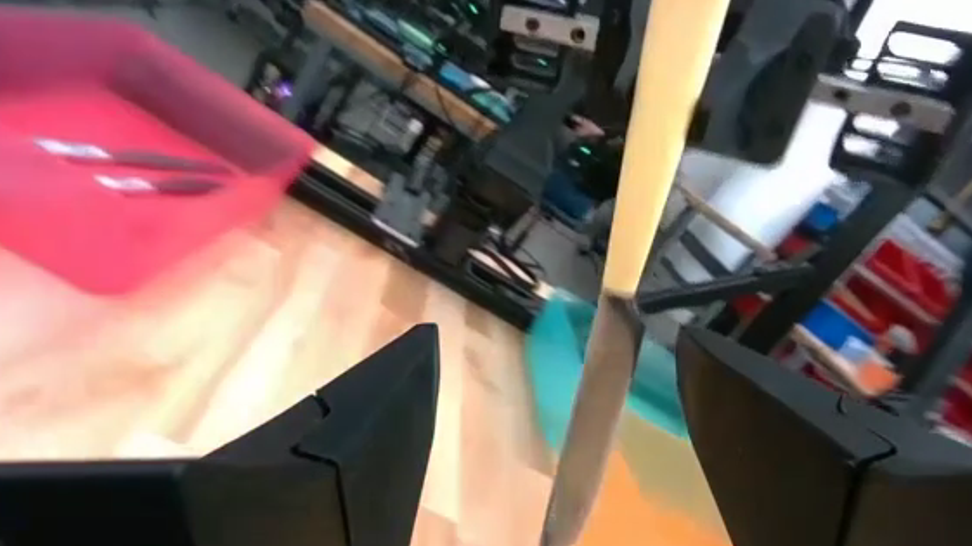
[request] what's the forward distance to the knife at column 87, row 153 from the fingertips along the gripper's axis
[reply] approximately 29.2 centimetres
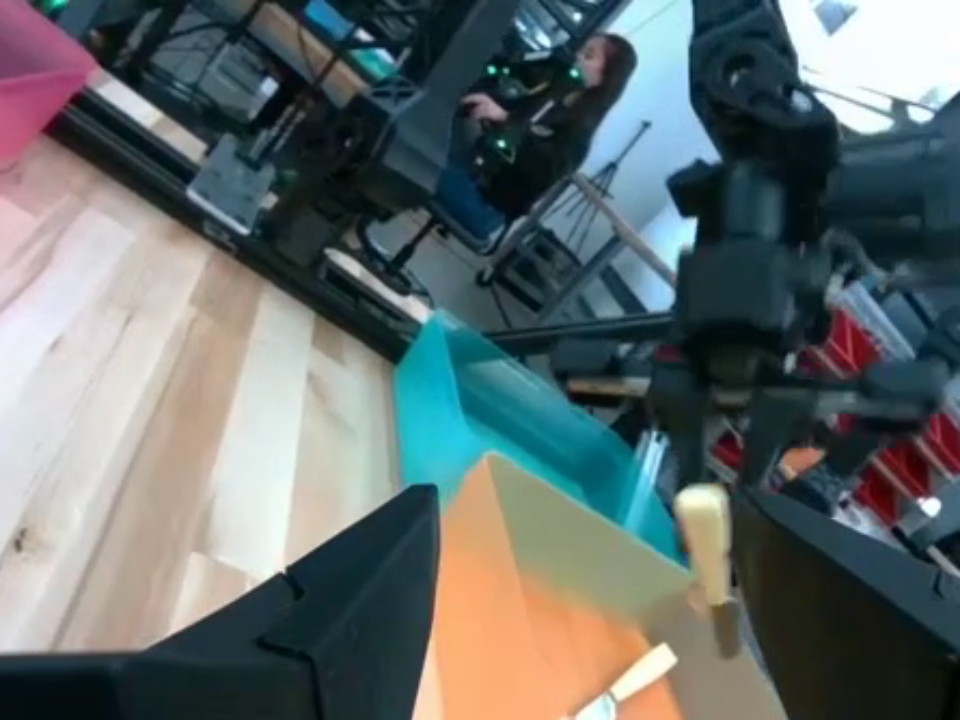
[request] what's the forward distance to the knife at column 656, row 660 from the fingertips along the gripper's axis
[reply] approximately 31.1 centimetres
